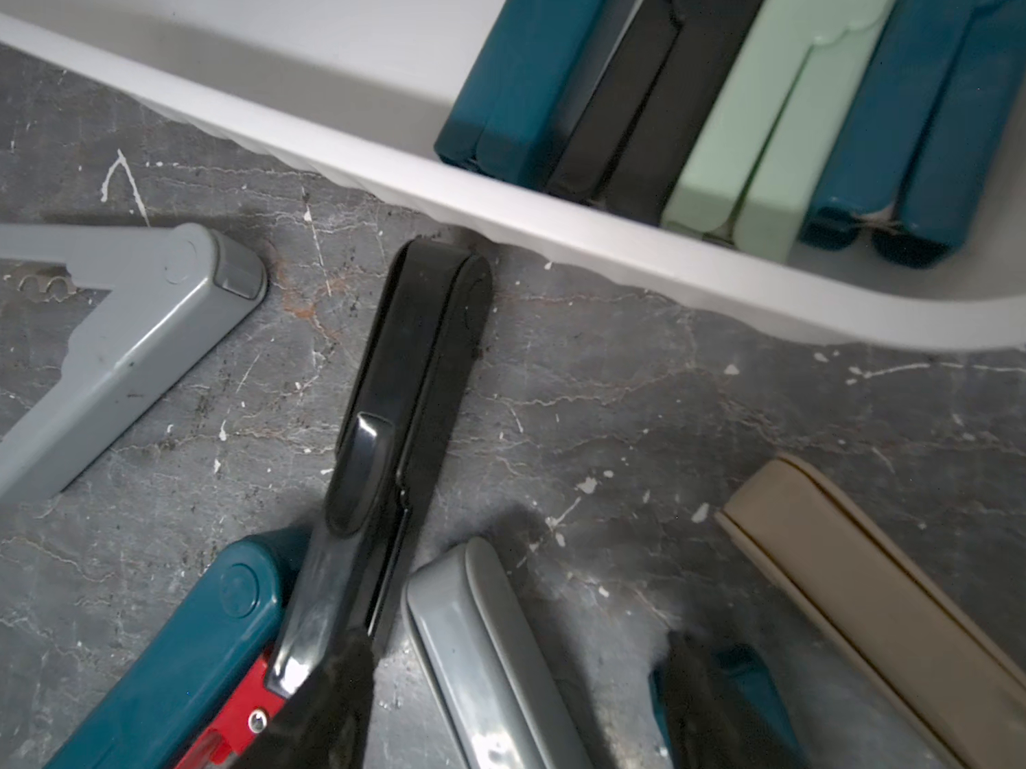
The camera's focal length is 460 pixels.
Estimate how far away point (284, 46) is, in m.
0.204
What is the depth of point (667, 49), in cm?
13.9
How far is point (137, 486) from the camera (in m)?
0.202
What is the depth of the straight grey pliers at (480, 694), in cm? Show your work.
Physical size ≈ 3.3 cm
Edge pixels: (445, 711), (545, 665)
Apparent size = sqrt((545 - 445)^2 + (711 - 665)^2) = 110 px
Depth = focal length * physical size / apparent size = 460 * 3.3 / 110 = 13.8 cm
